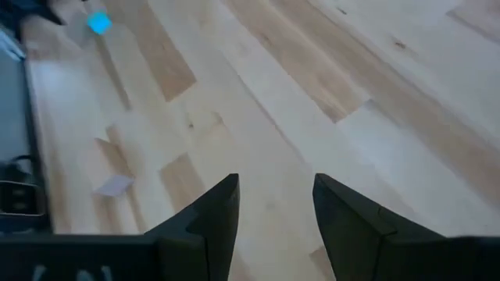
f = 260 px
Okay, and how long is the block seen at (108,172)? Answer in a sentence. Physically, the block seen at (108,172) is about 0.07 meters in length.
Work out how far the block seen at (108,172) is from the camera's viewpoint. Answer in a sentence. Seen from the camera, the block seen at (108,172) lies at a depth of 0.26 meters.
